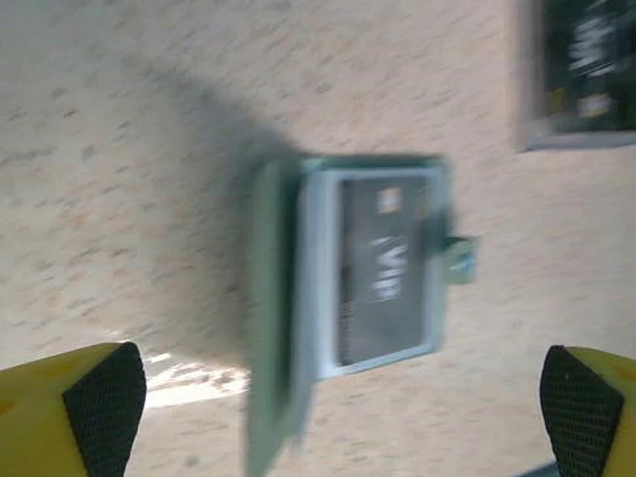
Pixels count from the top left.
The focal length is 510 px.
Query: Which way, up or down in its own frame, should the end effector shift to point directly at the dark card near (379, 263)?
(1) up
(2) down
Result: 2
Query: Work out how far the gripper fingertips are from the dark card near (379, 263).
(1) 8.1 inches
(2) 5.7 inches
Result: 2
